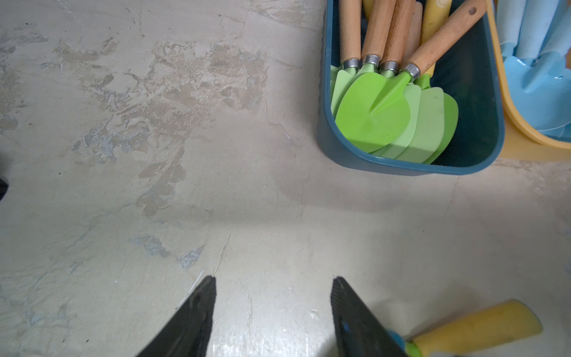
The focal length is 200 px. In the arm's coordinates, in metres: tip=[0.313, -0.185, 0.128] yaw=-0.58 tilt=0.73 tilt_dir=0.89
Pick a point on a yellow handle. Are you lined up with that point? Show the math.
Yellow handle: pixel (506, 322)
Where the gripper would land if it went straight down: (267, 256)
Offset right in the image ≈ 0.202 m
Offset up in the image ≈ -0.048 m
Image right, in the arm's axes = (cos(yaw), sin(yaw)) = (cos(-0.58), sin(-0.58)) = (0.836, -0.548)
Image up, in the arm's axes = (-sin(yaw), cos(yaw)) = (0.548, 0.836)
Move = offset right × image right + offset up × image up = 0.202 × (0.836, -0.548) + (-0.048) × (0.548, 0.836) = (0.143, -0.151) m
New position = tip + move = (0.313, -0.185) + (0.143, -0.151) = (0.456, -0.336) m
Length of the move = √(0.143² + (-0.151)²) = 0.208 m
Lined up (within 0.02 m)? 0.208 ≥ 0.02, so no
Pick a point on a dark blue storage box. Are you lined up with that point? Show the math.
Dark blue storage box: pixel (467, 71)
Where the gripper would land if it went straight down: (267, 256)
Offset right in the image ≈ 0.207 m
Offset up in the image ≈ 0.174 m
Image right, in the arm's axes = (cos(yaw), sin(yaw)) = (cos(-0.58), sin(-0.58)) = (0.836, -0.548)
Image up, in the arm's axes = (-sin(yaw), cos(yaw)) = (0.548, 0.836)
Move = offset right × image right + offset up × image up = 0.207 × (0.836, -0.548) + 0.174 × (0.548, 0.836) = (0.268, 0.032) m
New position = tip + move = (0.313, -0.185) + (0.268, 0.032) = (0.581, -0.153) m
Length of the move = √(0.268² + 0.032²) = 0.270 m
Lined up (within 0.02 m)? 0.270 ≥ 0.02, so no
